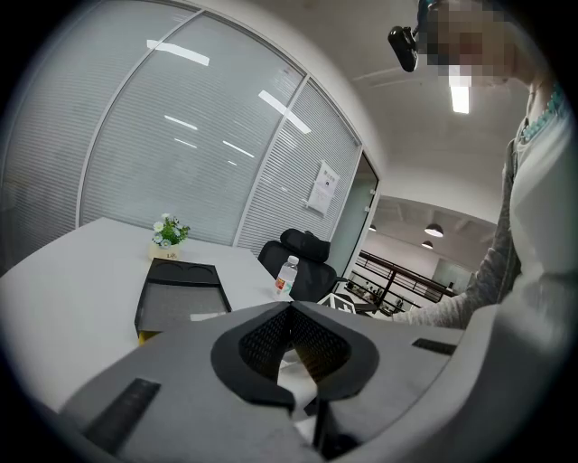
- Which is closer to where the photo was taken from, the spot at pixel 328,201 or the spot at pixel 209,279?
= spot at pixel 209,279
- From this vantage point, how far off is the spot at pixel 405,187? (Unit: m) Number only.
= 1.94
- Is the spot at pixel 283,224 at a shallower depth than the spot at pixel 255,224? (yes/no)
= no
